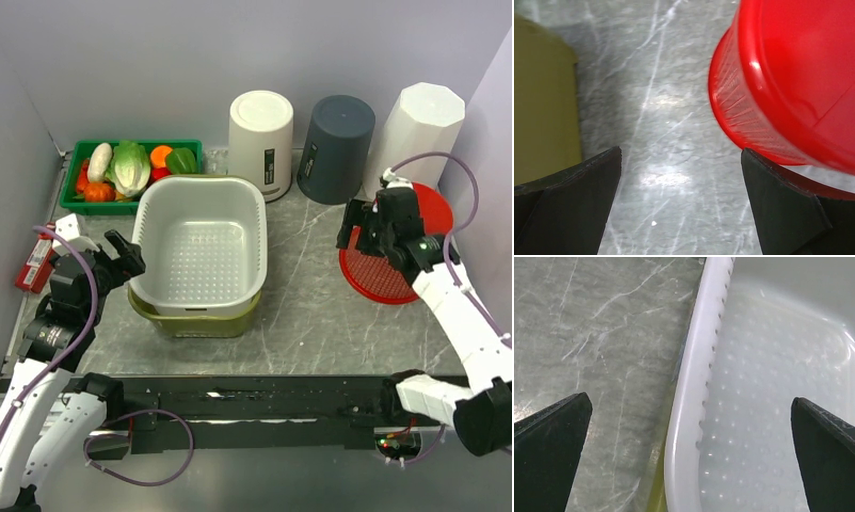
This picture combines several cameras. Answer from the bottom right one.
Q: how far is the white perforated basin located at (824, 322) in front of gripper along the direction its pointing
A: About 24.4cm along the axis.
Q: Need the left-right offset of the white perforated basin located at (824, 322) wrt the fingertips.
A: That's 15.4cm right.
